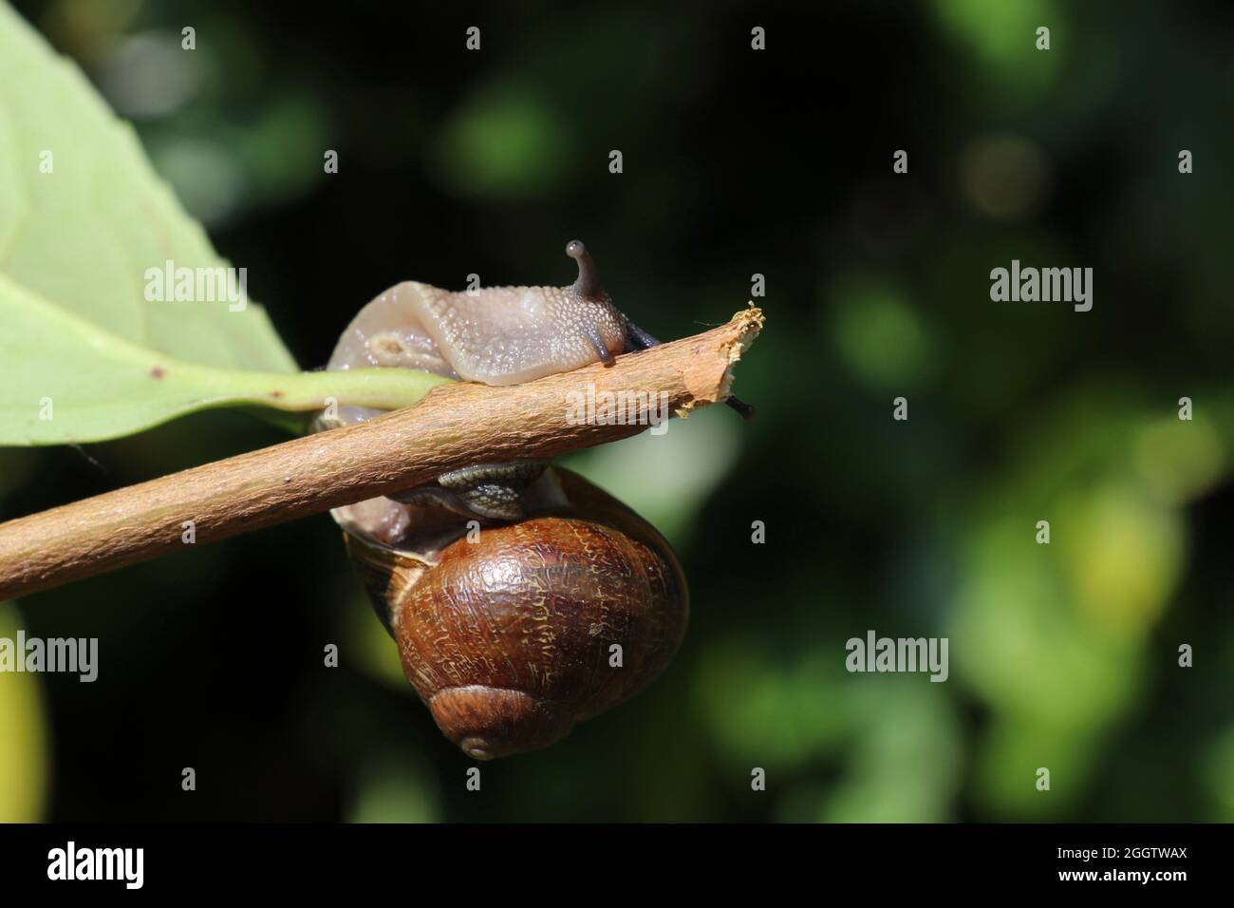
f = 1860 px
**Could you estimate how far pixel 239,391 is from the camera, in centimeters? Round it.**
15

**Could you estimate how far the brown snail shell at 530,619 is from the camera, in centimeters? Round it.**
14

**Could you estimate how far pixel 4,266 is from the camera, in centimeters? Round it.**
16

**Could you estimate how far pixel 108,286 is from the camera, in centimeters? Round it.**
16

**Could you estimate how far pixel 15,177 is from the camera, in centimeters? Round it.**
16

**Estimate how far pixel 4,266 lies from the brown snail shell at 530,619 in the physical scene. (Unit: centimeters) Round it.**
6

